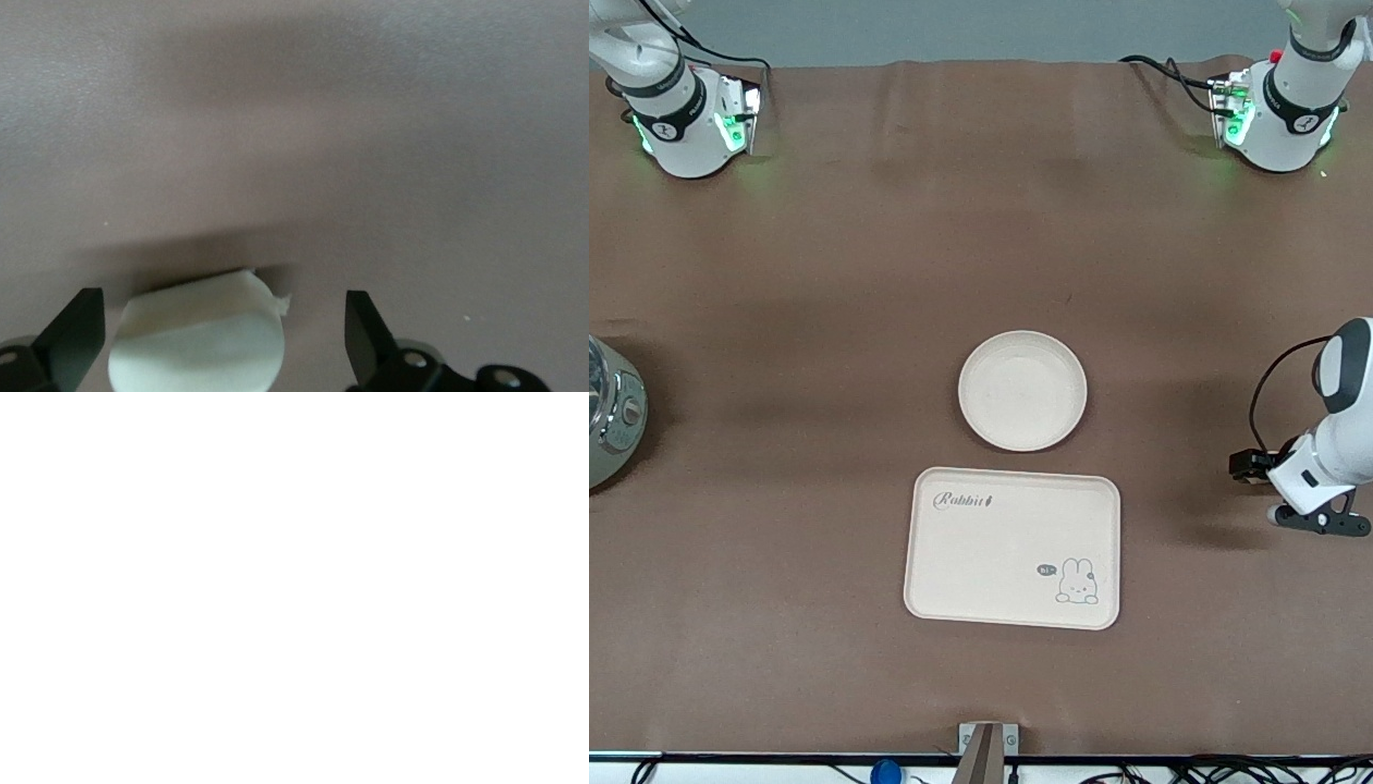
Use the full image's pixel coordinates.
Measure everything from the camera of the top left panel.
Q1. How far are the fingers' ends from the bun at column 199, row 351? No need to be exact.
A1. 2 centimeters

